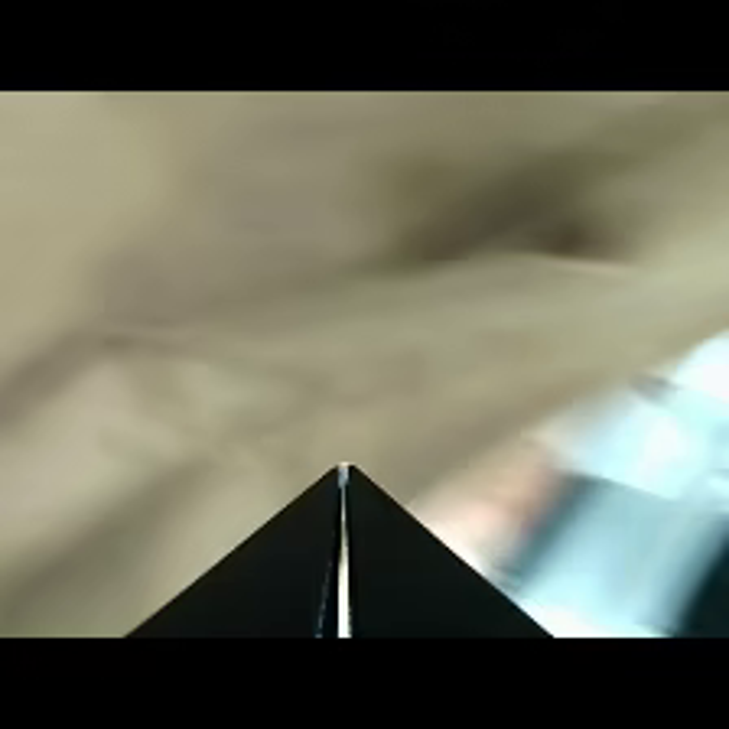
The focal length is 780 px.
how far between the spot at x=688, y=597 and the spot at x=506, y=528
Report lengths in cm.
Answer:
20.8 centimetres
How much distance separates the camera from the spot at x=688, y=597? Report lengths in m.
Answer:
0.512 metres
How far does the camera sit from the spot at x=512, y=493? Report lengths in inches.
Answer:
14.8 inches
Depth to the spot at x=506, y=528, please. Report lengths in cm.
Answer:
38.3 centimetres
